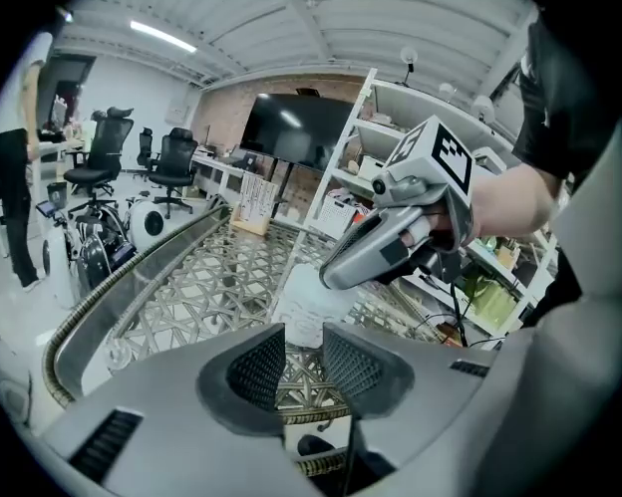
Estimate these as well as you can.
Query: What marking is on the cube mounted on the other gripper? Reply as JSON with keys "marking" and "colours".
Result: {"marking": "square fiducial-style tag", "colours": ["black", "white"]}
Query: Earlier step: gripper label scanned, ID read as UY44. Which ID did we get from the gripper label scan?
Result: UY44
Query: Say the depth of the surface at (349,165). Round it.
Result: 103 centimeters
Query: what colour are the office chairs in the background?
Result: The office chairs are black.
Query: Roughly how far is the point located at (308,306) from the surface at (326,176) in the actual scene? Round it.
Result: 112 centimeters
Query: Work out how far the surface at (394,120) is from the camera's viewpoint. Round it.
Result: 117 centimeters
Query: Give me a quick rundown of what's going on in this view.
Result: Two grippers are working over a table with a woven lattice surface, with a pale translucent item between them. A person's arm is by the gripper on the right, and another person stands at the far left. Behind them is a workspace with office chairs, a big screen and shelving.
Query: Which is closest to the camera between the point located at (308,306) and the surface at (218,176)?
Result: the point located at (308,306)
